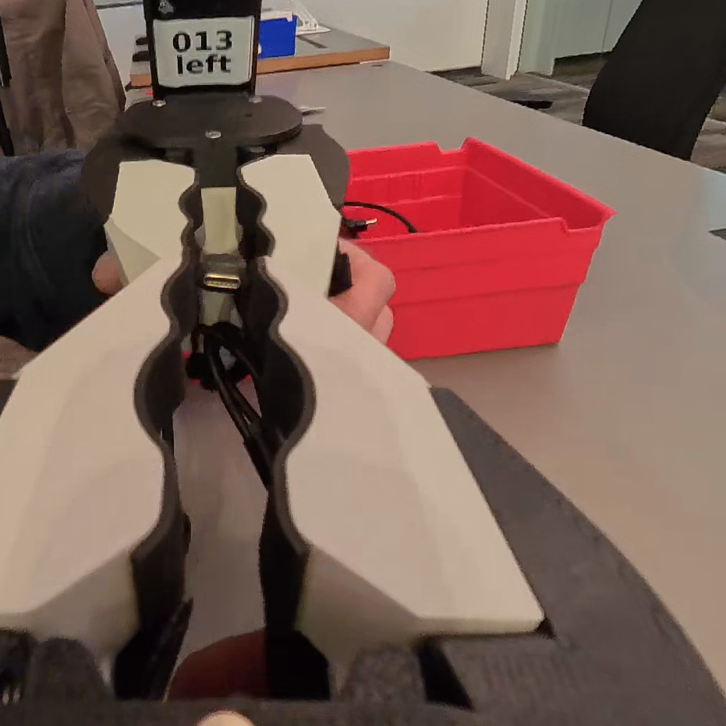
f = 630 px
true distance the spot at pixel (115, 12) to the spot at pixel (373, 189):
454 centimeters
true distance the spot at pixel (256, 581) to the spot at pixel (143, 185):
20 centimeters
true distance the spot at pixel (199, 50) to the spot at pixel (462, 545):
23 centimeters
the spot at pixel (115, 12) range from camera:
405 centimeters
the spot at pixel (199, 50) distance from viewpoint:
23 centimeters
